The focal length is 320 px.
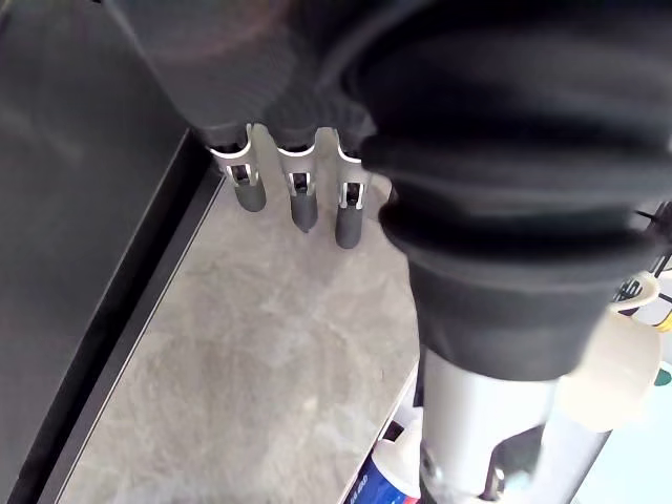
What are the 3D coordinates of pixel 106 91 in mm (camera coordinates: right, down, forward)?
(-169, -120, 222)

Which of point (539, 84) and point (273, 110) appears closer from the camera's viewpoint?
point (539, 84)

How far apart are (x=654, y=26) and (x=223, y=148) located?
10.9cm

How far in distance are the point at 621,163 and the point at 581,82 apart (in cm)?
1.3

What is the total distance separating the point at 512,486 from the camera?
7.8cm

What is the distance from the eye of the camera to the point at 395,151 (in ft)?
0.176

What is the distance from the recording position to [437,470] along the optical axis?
8.5 centimetres

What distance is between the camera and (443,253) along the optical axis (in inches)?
2.15

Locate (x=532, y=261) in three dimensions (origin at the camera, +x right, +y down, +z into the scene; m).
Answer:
(0.029, 0.000, 0.050)

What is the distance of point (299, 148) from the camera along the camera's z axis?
127 mm

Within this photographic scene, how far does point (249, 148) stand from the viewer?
0.121 meters

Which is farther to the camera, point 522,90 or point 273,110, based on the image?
point 273,110

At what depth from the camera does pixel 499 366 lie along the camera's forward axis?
6.4cm

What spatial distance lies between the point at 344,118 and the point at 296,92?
0.011m

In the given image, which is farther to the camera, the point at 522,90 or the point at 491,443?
the point at 491,443

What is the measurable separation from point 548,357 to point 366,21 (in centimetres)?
6.8

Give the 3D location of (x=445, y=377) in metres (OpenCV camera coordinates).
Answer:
(0.023, 0.026, 0.072)

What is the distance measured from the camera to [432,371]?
0.075 meters

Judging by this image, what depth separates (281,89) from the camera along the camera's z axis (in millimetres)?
66
